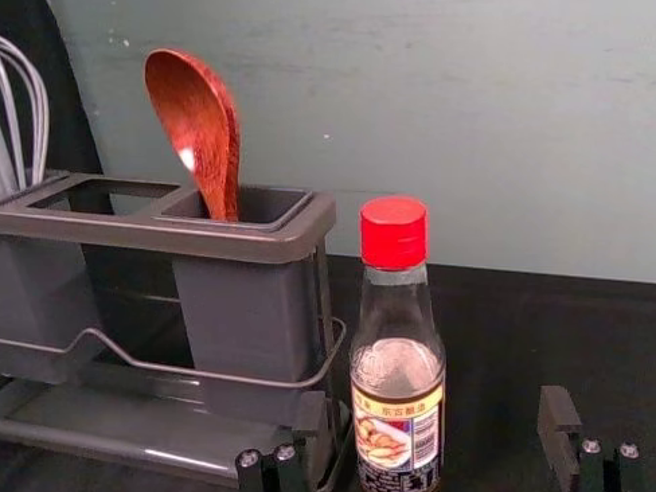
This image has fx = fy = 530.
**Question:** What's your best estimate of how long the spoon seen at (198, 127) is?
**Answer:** 77 millimeters

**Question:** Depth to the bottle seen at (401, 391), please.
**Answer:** 240 millimeters

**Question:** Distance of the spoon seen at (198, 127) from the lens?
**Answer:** 268 millimeters

